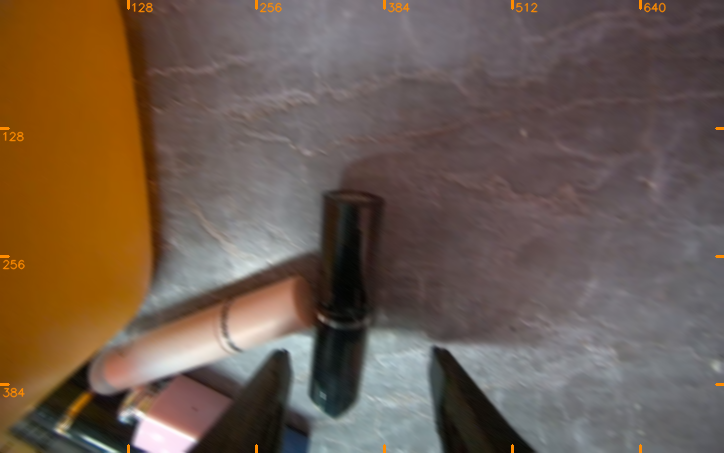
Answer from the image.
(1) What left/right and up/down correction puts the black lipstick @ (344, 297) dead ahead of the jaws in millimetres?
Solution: Left by 5 millimetres, up by 30 millimetres.
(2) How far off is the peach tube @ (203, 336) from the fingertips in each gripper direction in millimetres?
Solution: Left by 57 millimetres, up by 11 millimetres, forward by 3 millimetres.
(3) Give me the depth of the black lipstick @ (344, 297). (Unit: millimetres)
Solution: About 83 millimetres.
